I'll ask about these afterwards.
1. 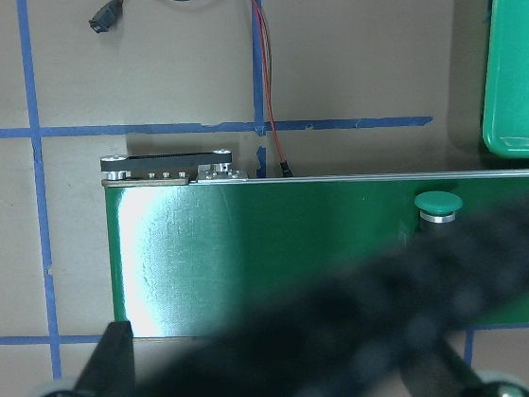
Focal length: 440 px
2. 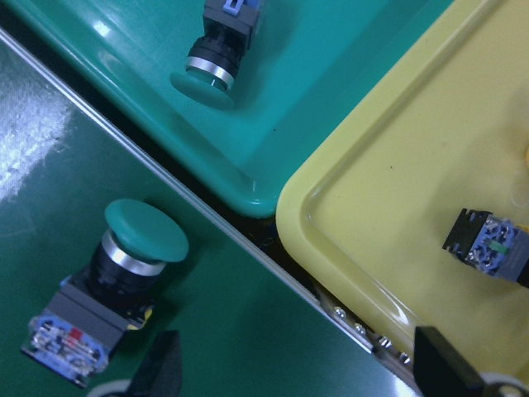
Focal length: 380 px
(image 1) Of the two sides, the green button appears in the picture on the right.
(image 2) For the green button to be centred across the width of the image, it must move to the right.
